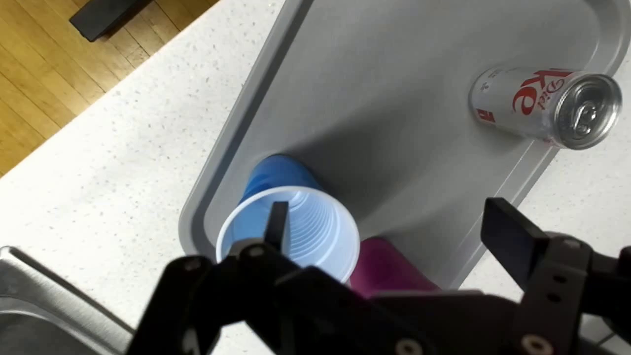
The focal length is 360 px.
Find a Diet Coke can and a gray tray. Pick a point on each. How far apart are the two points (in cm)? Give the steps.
Diet Coke can: pixel (555, 105), depth ≈ 25.0 cm
Gray tray: pixel (358, 109), depth ≈ 33.2 cm
Difference across the image ≈ 12.8 cm
Depth difference = 33.2 - 25.0 = 8.2 cm
Straight-line distance = √(difference across the image² + depth difference²) = √(12.8² + 8.2²) = 15.2 cm
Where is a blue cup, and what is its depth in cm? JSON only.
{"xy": [321, 244], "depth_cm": 27.7}
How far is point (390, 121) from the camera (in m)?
0.341
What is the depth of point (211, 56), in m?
0.299
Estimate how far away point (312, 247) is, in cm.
28.5
